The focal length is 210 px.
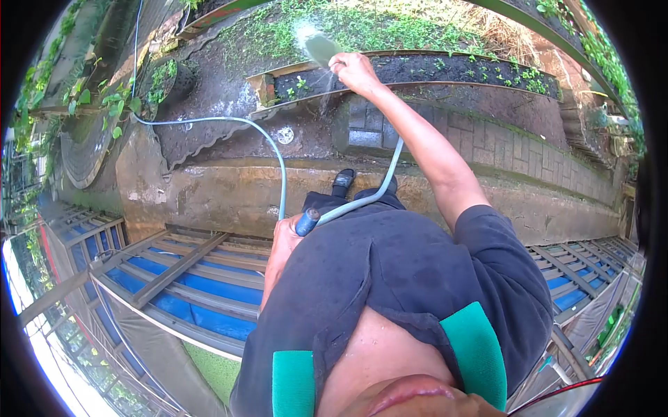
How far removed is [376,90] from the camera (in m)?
0.326

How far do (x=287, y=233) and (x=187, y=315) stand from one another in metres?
0.724

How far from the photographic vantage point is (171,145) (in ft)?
4.204

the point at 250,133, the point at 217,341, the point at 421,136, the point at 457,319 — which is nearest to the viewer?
the point at 457,319

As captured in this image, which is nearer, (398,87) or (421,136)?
(421,136)

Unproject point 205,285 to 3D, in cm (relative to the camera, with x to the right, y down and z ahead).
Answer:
(-64.0, 43.3, 94.4)

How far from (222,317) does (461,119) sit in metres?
1.753

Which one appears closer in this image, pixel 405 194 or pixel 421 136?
pixel 421 136

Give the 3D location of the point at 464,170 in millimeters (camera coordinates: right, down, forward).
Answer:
(209, -51, 273)

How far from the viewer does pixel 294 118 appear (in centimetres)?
130.4

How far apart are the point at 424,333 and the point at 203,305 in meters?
0.925

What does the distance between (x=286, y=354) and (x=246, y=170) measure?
1346 mm

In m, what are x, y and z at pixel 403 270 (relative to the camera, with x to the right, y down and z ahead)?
(0.075, 0.065, 0.193)

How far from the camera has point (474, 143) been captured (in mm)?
1153

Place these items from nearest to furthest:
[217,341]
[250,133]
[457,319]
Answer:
[457,319] → [217,341] → [250,133]

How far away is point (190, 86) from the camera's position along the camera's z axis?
1.093 m

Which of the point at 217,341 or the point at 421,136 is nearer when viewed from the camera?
the point at 421,136

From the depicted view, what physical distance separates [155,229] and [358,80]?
81.32 inches

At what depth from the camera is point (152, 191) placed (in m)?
1.419

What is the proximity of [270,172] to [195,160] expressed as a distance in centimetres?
66.8

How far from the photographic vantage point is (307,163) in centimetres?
132.3

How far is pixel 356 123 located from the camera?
1.213 m

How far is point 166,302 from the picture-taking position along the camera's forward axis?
2.274 ft
